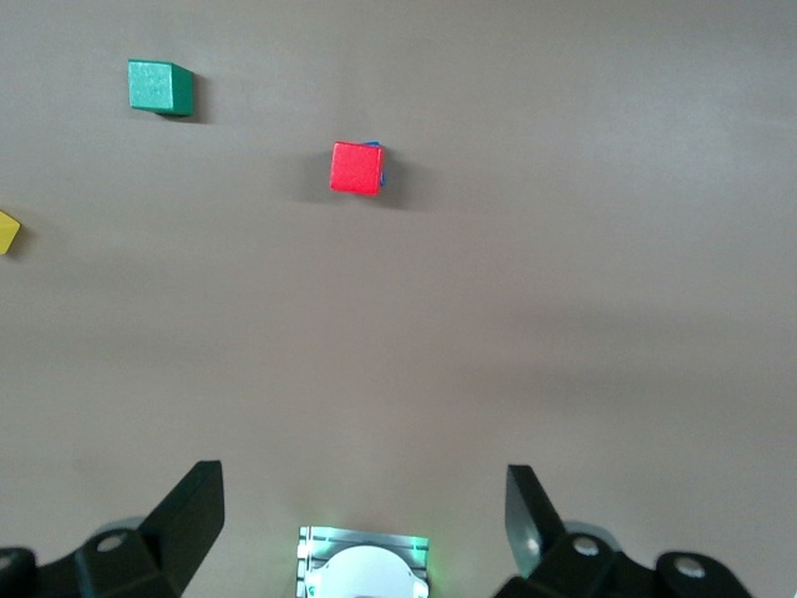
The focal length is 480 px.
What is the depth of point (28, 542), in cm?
72.7
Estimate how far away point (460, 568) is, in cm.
72.9
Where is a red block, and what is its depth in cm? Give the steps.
Position in the image: (356, 167)
Edges: (330, 166), (382, 170)
Apparent span = sqrt((382 - 330)^2 + (170 - 166)^2) = 52 px
Actual span: about 5.4 cm
Depth = focal length * actual span / apparent span = 480 * 5.4 / 52 = 49.8 cm
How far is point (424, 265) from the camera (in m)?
0.614
